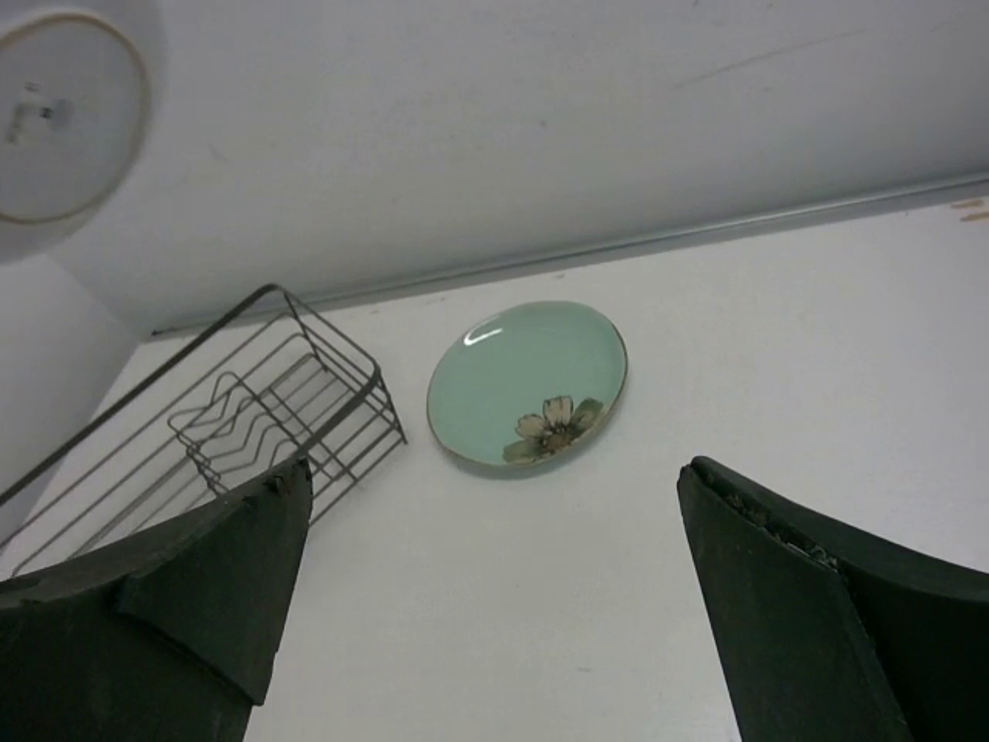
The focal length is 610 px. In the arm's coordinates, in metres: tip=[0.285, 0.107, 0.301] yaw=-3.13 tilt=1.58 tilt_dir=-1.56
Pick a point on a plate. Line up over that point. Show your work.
Plate: pixel (530, 382)
Going straight down, the gripper lands at: (671, 739)
Error right in the image: about -0.075 m
Error up in the image: about 0.305 m
Image right, in the arm's axes = (cos(yaw), sin(yaw)) = (cos(-3.13), sin(-3.13)) = (-1.000, -0.012)
Image up, in the arm's axes = (-sin(yaw), cos(yaw)) = (0.012, -1.000)
Move = error right * image right + error up * image up = -0.075 * (-1.000, -0.012) + 0.305 * (0.012, -1.000) = (0.079, -0.304) m
New position = tip + move = (0.285, 0.107) + (0.079, -0.304) = (0.364, -0.197) m
Distance to move = sqrt(0.079^2 + (-0.304)^2) = 0.314 m
Already lined up (within 0.02 m)? 0.314 >= 0.02, so no
